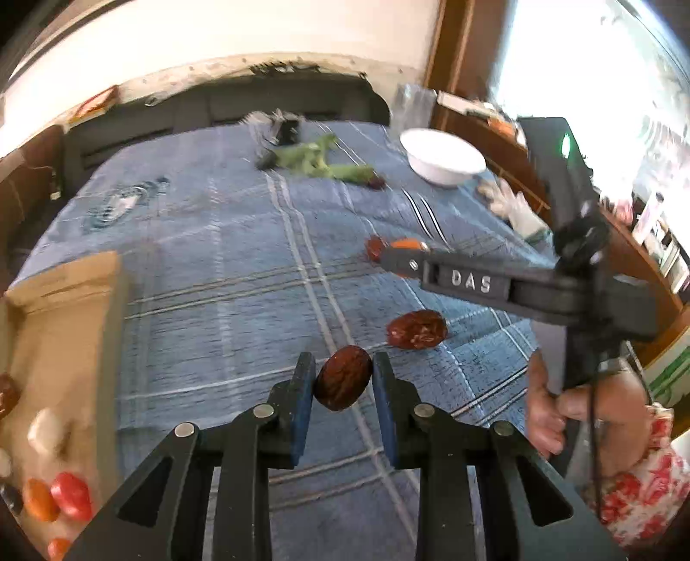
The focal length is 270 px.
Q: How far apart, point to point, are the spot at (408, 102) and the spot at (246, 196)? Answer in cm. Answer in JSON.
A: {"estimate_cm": 37.3}
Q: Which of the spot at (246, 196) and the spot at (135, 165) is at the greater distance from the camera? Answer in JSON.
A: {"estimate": "spot at (135, 165)"}
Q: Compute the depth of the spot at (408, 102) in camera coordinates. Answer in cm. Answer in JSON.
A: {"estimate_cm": 41.0}
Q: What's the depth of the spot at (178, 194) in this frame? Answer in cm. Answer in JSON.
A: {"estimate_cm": 28.1}
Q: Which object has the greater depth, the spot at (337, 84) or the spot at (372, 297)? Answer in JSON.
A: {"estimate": "spot at (337, 84)"}
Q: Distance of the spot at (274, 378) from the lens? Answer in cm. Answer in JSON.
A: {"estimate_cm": 15.8}
